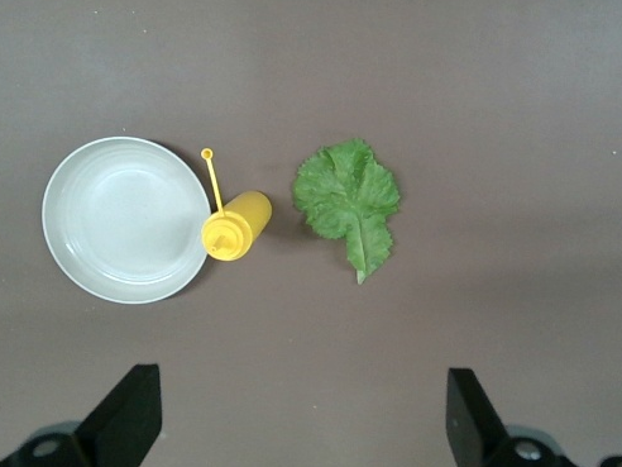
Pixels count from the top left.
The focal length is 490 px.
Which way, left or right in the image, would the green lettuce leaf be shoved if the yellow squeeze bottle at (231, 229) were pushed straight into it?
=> right
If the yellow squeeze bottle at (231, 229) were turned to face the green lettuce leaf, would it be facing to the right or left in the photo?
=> right
